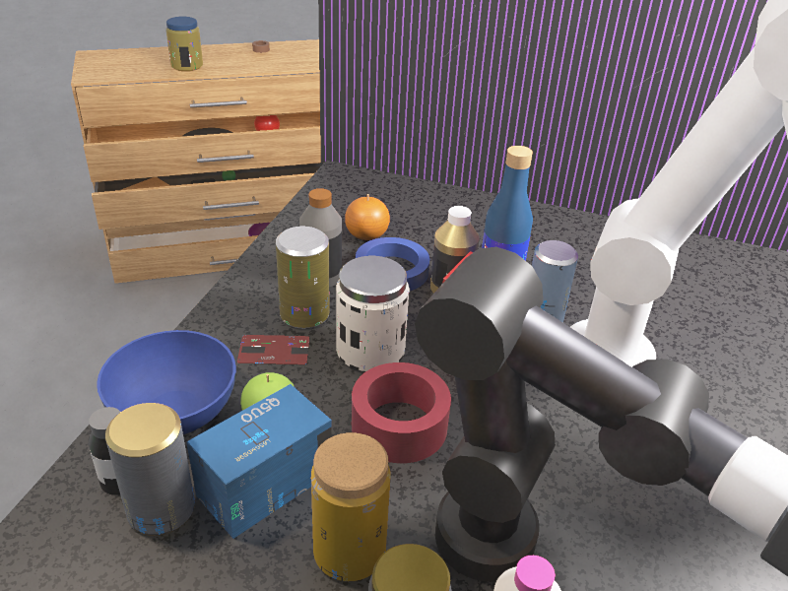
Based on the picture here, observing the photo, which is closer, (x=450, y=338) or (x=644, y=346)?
(x=450, y=338)

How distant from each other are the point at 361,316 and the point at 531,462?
30.1 cm

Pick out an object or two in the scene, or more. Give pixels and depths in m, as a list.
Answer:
- jar [350, 505]: 0.639 m
- can [302, 276]: 0.944 m

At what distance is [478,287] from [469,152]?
754mm

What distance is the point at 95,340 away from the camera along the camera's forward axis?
2.03m

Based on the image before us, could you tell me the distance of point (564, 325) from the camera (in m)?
0.61

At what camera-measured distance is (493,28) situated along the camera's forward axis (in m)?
1.15

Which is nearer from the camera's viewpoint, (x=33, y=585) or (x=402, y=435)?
(x=33, y=585)

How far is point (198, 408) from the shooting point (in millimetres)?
873

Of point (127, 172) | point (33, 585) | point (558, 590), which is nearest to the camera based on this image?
point (558, 590)

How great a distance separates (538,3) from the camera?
1113 millimetres

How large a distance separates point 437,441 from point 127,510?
323mm

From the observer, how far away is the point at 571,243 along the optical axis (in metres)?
1.20

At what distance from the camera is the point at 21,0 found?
4284 millimetres

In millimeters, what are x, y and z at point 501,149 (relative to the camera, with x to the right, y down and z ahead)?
(179, -242, 1261)

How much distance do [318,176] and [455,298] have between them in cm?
82.1

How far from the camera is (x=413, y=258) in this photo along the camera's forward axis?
3.696 ft

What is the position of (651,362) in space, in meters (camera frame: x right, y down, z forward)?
(0.228, 0.060, 0.674)
